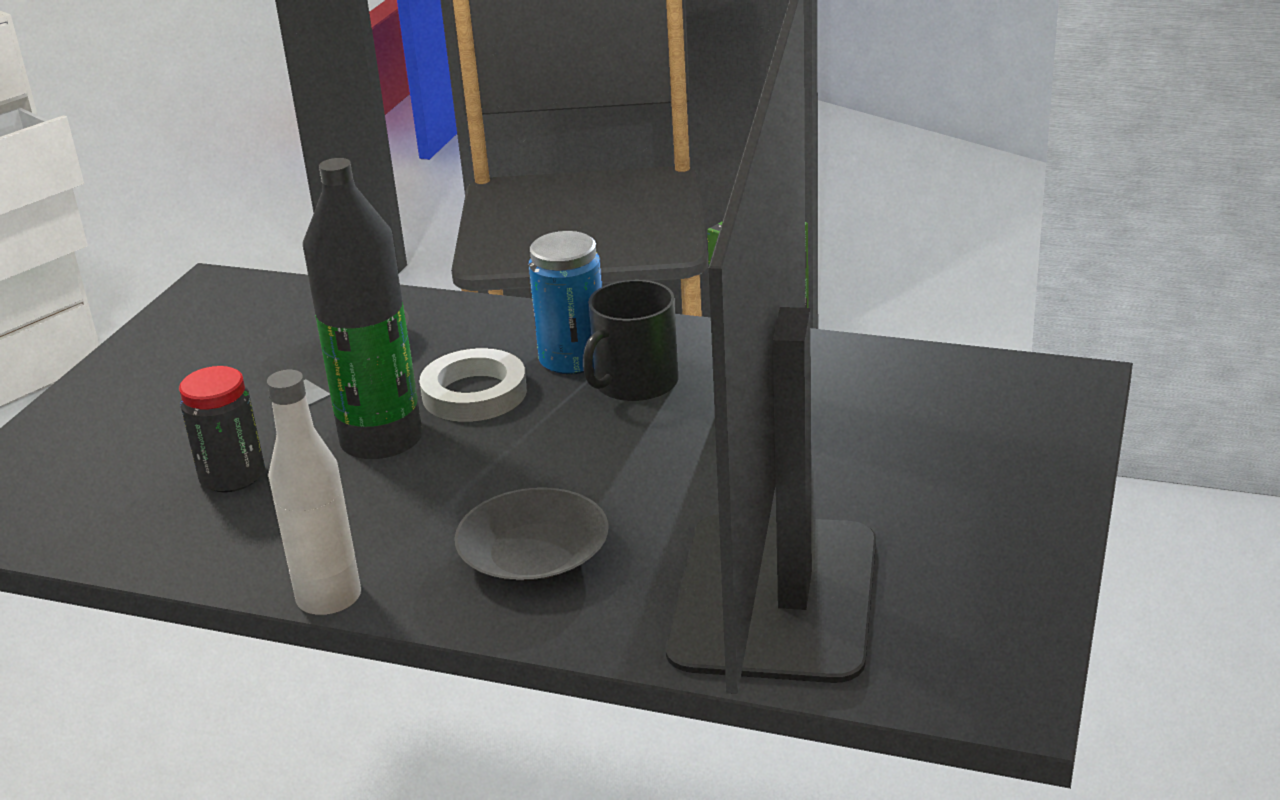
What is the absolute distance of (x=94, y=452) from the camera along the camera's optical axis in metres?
1.728

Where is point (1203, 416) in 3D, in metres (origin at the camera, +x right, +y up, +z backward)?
(0.975, -0.029, -2.813)

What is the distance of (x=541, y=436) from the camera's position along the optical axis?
170.2 centimetres

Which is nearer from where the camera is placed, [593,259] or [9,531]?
[9,531]

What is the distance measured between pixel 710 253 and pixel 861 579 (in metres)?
0.369

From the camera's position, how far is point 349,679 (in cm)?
258.4

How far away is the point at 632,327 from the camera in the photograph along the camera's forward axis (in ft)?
5.592

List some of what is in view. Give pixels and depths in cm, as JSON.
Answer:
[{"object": "monitor", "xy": [769, 435], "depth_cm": 130.3}, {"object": "jar", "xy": [563, 297], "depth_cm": 175.1}]

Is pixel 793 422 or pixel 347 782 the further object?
pixel 347 782

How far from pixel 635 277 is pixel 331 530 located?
54.43 inches

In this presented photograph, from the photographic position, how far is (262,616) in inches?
58.02

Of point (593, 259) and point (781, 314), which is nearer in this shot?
point (781, 314)

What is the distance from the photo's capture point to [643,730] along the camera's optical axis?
244.5cm

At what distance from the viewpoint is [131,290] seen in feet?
12.489

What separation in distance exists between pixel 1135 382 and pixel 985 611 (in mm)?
1525

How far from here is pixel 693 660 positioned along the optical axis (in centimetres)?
137.1

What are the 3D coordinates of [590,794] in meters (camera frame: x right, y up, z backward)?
(-0.071, -0.568, -2.339)

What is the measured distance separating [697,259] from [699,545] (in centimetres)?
129.8
